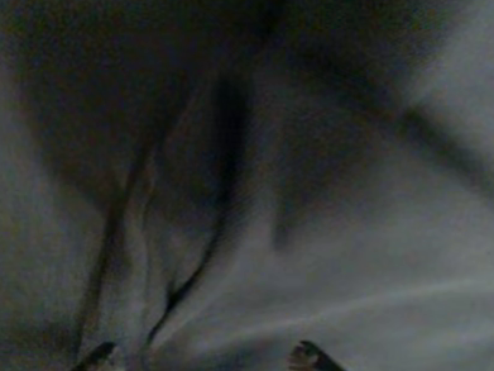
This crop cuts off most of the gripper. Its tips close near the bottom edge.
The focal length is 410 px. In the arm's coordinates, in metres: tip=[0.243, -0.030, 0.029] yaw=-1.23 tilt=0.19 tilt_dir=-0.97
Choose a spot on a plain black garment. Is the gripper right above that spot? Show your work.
Plain black garment: at (250, 171)
Spot straight below the gripper: (179, 265)
Offset right in the picture: about 0.022 m
Offset up in the picture: about 0.032 m
Picture right, in the arm's axes = (cos(yaw), sin(yaw)) = (cos(-1.23), sin(-1.23)) = (0.334, -0.942)
Picture up, in the arm's axes = (-sin(yaw), cos(yaw)) = (0.942, 0.334)
Move = offset right * picture right + offset up * picture up = 0.022 * (0.334, -0.942) + 0.032 * (0.942, 0.334) = (0.037, -0.010) m
Target = tip + move = (0.243, -0.030) + (0.037, -0.010) = (0.280, -0.040) m
Distance to move = sqrt(0.037^2 + (-0.010)^2) = 0.038 m
Lined up (within 0.02 m)? 0.038 >= 0.02, so no
